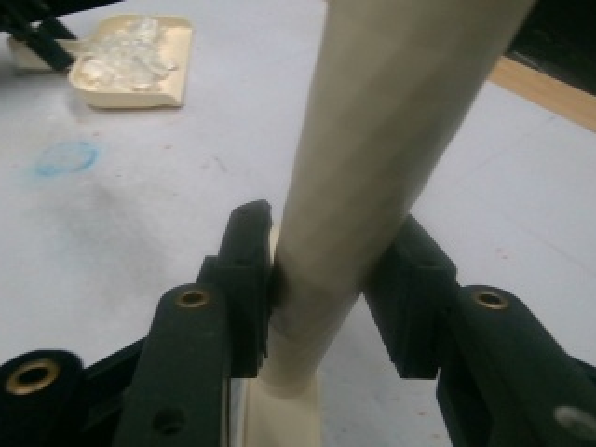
Query: Give a pixel on the dustpan, and its distance along the optical axis in cm.
Result: column 136, row 56, 40 centimeters
Query: dist the surface at column 45, row 202 to the surface at column 162, row 203 (cm)? A rough figure will do.
Result: 9 centimeters.
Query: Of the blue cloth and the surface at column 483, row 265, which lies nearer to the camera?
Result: Not in the image.
